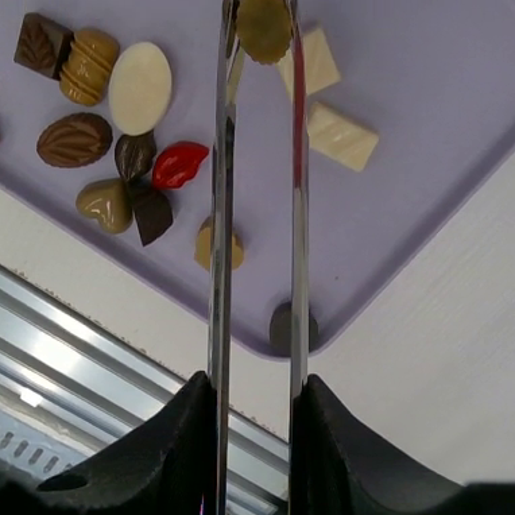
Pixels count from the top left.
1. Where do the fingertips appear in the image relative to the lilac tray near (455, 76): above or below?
Below.
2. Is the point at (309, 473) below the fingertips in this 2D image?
Yes.
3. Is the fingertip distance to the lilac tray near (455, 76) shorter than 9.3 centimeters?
No.
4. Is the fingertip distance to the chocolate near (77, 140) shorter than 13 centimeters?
No.
